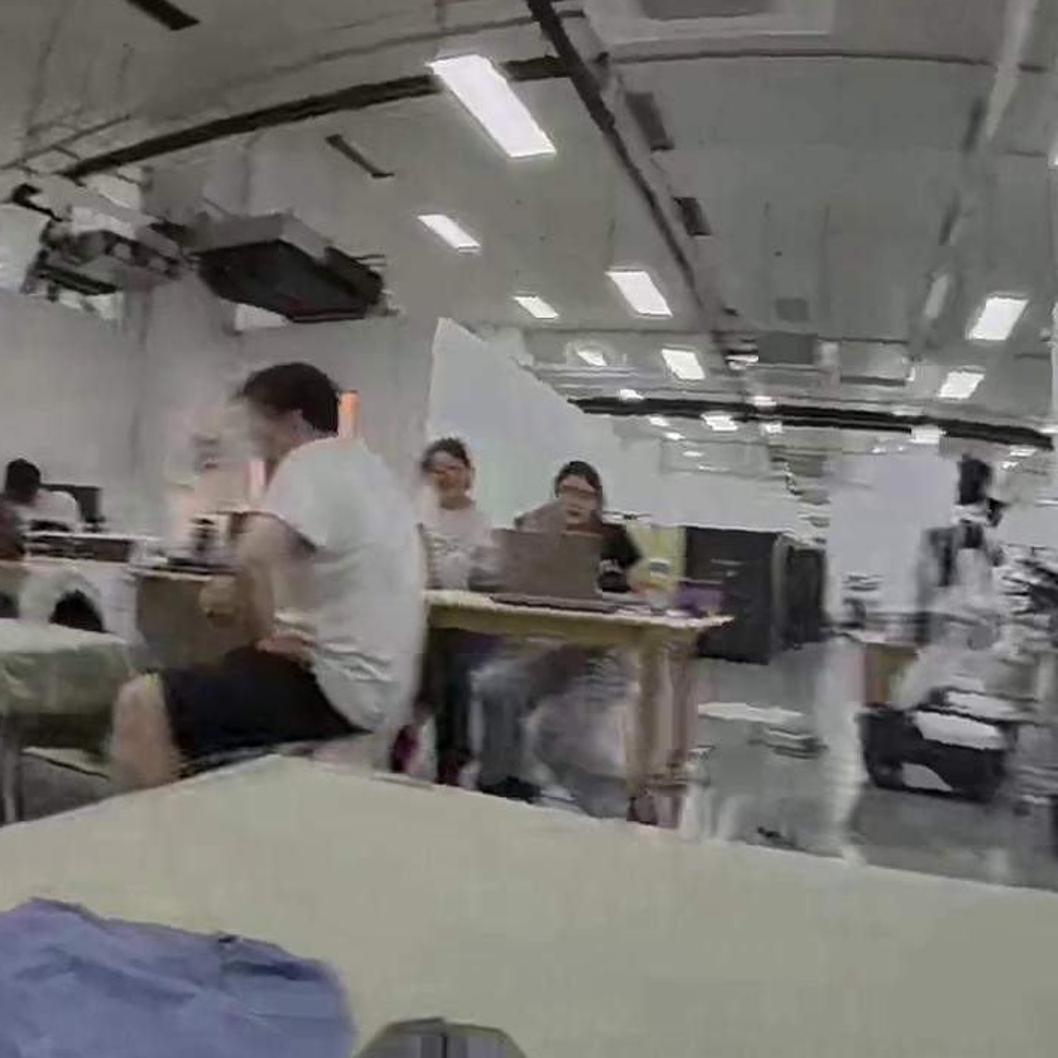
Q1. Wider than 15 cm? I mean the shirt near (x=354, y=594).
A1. yes

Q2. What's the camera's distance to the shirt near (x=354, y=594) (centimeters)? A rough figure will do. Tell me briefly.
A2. The shirt near (x=354, y=594) has a depth from the camera of 177 cm.

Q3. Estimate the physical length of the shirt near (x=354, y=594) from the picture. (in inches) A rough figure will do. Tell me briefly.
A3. Lengthwise, the shirt near (x=354, y=594) comes in at around 25 in.

